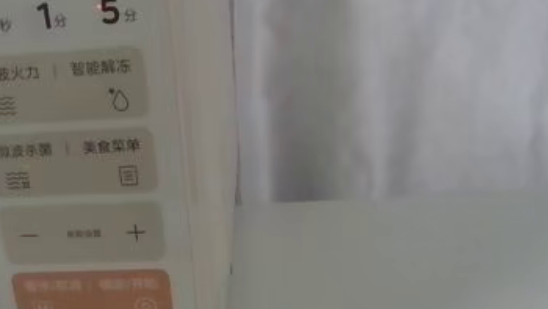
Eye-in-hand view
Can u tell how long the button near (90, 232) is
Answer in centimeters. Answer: About 5.8 cm
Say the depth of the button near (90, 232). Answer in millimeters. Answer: About 217 mm
